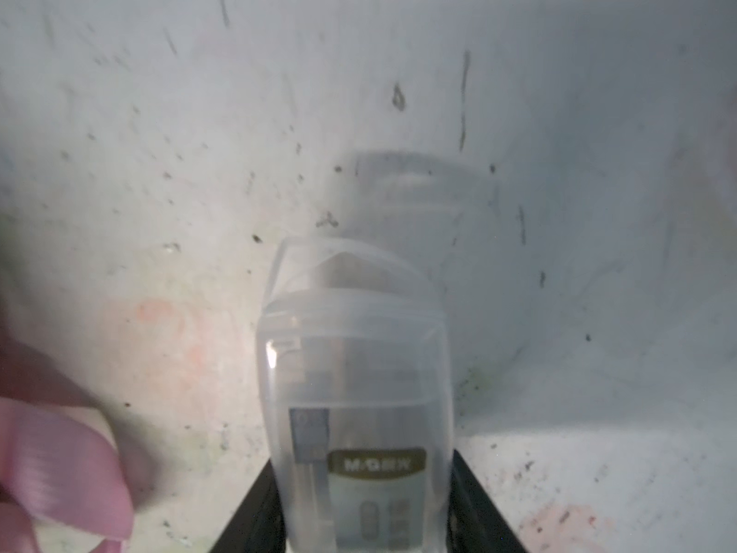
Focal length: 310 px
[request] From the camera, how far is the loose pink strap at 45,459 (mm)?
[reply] 95 mm
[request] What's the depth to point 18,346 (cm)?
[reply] 10.1 cm
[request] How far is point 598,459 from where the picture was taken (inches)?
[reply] 4.1 in
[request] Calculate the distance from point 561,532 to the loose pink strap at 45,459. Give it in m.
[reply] 0.181 m
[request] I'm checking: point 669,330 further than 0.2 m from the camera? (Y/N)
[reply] N
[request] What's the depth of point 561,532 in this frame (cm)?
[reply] 11.4 cm
